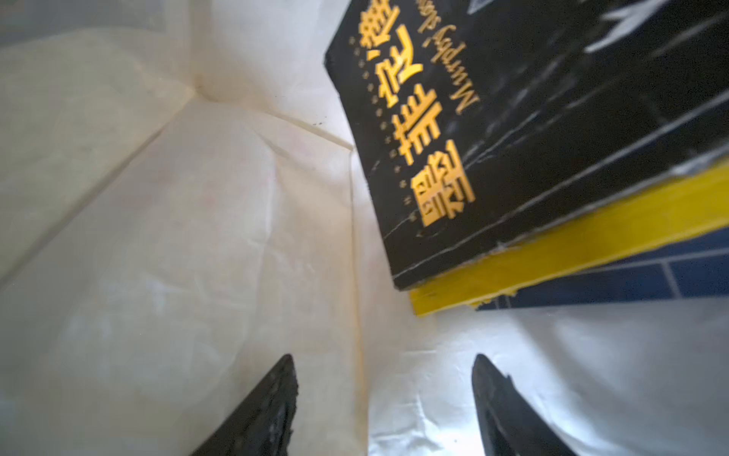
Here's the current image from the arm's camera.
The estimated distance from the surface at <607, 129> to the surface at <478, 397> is 8.3cm.
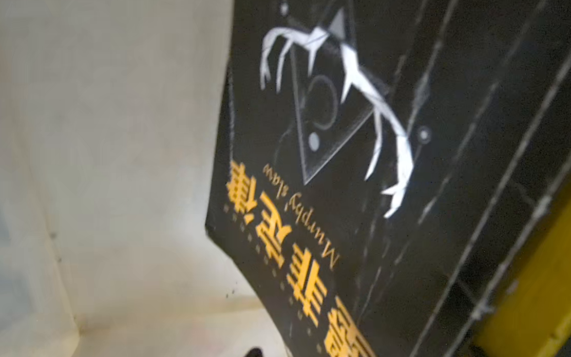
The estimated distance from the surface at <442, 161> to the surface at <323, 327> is 7.7cm.
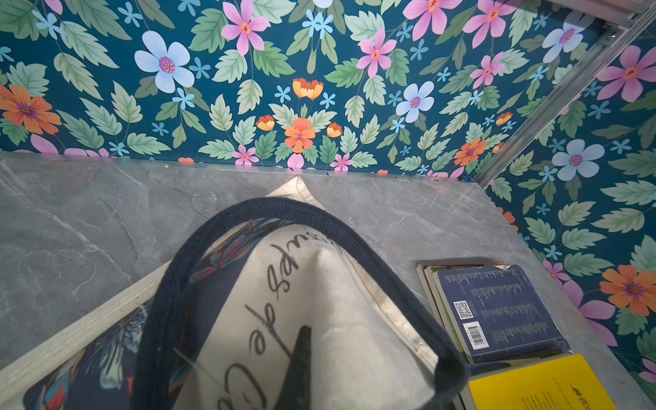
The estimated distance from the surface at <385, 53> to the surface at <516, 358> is 52.4cm.
